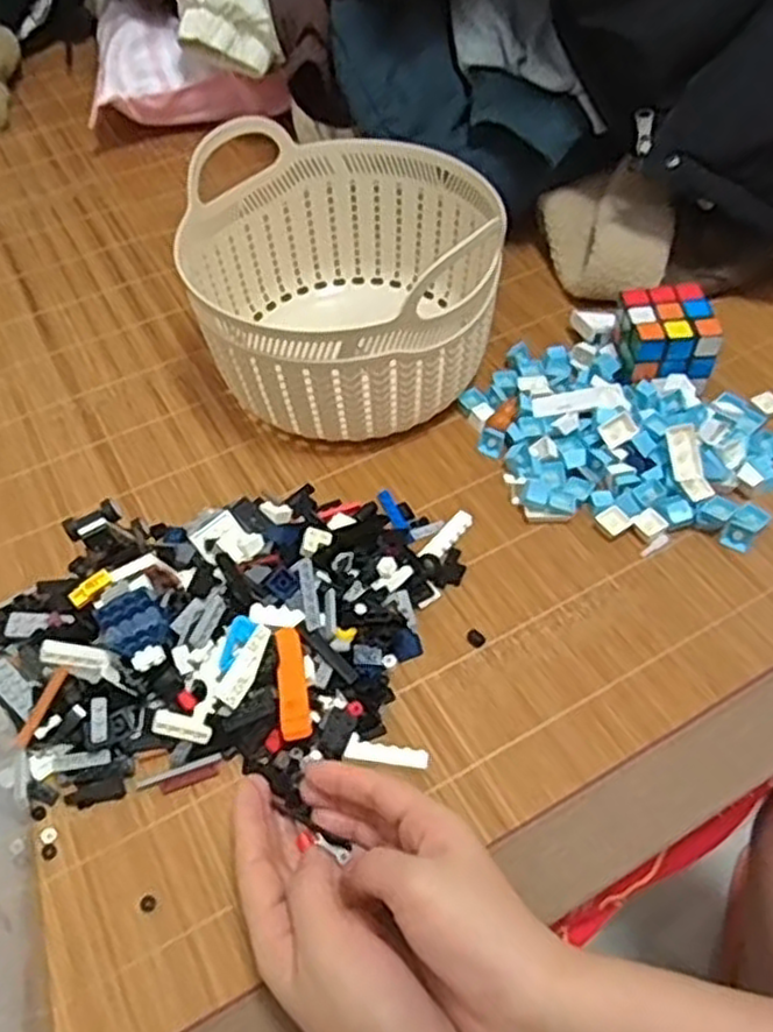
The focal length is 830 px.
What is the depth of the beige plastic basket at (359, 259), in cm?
60.9
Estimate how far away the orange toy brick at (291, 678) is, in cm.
46.3
